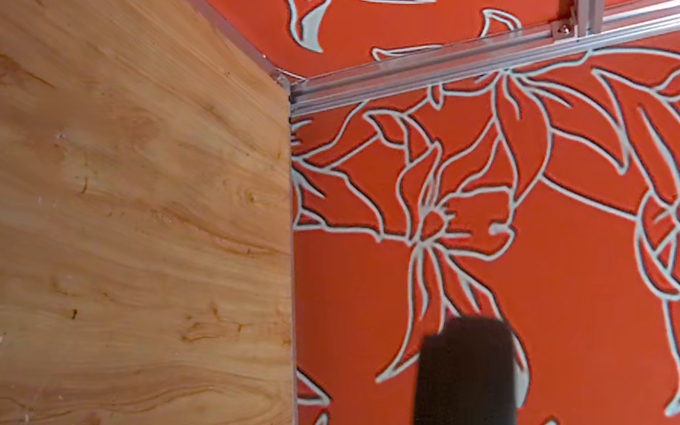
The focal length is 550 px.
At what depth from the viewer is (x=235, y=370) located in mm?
539

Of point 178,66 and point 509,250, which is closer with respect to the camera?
point 178,66

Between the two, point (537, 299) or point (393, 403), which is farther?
point (393, 403)

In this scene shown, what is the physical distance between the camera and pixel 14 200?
0.362 metres

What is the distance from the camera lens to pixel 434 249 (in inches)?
27.02

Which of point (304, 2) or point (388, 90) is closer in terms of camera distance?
point (304, 2)

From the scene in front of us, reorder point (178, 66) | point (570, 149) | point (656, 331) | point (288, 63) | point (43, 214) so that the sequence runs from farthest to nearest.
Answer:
point (288, 63) → point (570, 149) → point (656, 331) → point (178, 66) → point (43, 214)

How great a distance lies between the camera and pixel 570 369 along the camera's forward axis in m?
0.596

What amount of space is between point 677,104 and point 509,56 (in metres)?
0.215

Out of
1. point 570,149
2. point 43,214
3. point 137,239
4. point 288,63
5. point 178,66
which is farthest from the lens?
point 288,63

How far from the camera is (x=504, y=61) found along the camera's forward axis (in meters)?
0.689

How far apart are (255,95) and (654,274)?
0.484 metres

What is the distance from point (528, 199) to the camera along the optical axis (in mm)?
650

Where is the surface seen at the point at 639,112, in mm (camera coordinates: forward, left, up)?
(615, -367, 113)

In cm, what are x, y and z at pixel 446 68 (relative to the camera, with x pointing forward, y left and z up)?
(71.4, -14.6, 18.1)

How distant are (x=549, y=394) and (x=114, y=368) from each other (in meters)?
0.430

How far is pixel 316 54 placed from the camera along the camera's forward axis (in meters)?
0.715

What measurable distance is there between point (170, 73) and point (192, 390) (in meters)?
0.245

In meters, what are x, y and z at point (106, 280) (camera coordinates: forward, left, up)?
(0.416, 0.149, -0.039)

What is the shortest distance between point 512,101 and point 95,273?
498mm

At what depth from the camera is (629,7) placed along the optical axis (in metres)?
0.617

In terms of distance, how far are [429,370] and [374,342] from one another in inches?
24.74

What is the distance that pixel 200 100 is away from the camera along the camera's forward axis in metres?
0.543
